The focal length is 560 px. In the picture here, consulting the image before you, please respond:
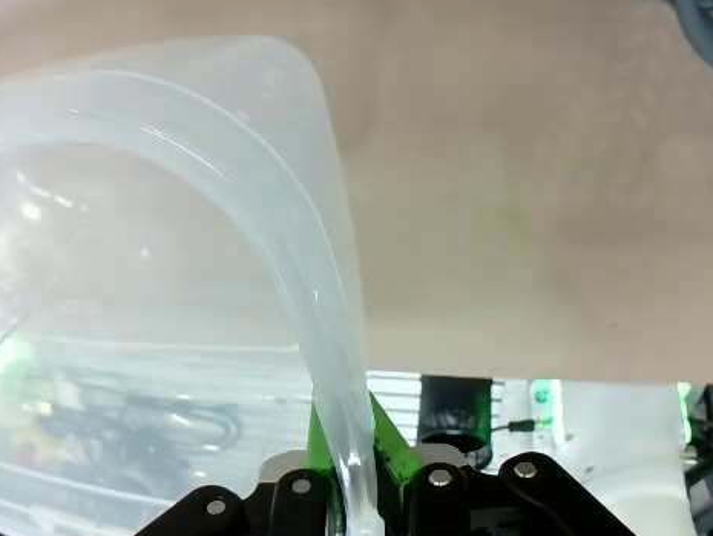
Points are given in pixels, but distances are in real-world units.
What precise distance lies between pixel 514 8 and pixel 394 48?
5.9 cm

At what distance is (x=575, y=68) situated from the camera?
9.47 inches

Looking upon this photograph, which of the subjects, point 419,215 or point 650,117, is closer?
point 650,117

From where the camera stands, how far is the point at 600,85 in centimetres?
24.4

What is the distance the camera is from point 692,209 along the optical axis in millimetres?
274

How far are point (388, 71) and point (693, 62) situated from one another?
15.2 centimetres

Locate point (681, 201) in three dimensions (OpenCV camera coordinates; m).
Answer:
(0.181, -0.038, 0.273)

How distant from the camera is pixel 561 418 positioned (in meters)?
0.506

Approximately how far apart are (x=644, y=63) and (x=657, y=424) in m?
0.350

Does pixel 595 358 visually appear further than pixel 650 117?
Yes

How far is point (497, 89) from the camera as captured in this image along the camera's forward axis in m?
0.255

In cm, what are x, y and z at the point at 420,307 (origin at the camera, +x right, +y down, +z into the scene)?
(4.0, 2.5, 34.8)

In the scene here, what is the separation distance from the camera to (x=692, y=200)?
0.270 metres

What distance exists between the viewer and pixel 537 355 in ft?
1.181

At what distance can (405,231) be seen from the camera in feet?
1.031

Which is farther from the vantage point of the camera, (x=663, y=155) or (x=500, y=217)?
(x=500, y=217)

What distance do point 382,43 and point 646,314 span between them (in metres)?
0.231

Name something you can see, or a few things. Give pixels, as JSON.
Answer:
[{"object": "tub", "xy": [154, 220]}]
